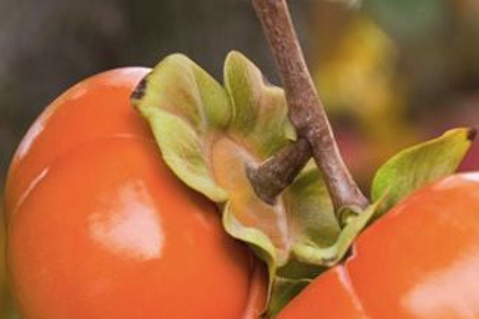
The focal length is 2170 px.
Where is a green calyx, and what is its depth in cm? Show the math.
Pixel: (253, 138)
Edges: (135, 93), (368, 223)
Apparent span = √((368 - 135)² + (223 - 93)²) = 267 px
True span ≈ 4.9 cm
Distance = focal length × true span / apparent span = 2170 × 4.9 / 267 = 39.8 cm
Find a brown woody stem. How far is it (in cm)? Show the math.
Pixel: (280, 170)
Edges: (256, 192), (308, 143)
Apparent span = √((308 - 256)² + (192 - 143)²) = 71 px
True span ≈ 1.3 cm
Distance = focal length × true span / apparent span = 2170 × 1.3 / 71 = 39.7 cm
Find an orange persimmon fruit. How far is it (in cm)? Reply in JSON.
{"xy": [129, 272], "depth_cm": 37.1}
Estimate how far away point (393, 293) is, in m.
0.359
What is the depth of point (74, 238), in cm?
37.3
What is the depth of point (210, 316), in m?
0.375
